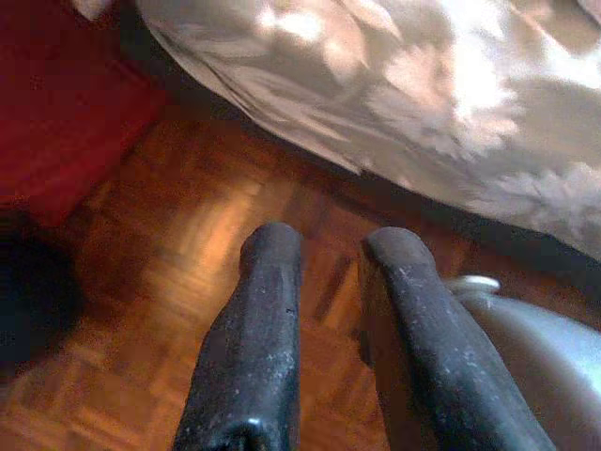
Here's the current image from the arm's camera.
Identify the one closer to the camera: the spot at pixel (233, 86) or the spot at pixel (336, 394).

The spot at pixel (233, 86).

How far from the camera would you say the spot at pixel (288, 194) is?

74.8 cm.

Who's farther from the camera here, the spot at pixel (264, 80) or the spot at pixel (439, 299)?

The spot at pixel (264, 80).

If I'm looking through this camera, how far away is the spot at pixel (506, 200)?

31.5 cm.

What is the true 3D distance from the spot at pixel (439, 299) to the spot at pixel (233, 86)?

32.0 cm.

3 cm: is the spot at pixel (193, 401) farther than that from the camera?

Yep.

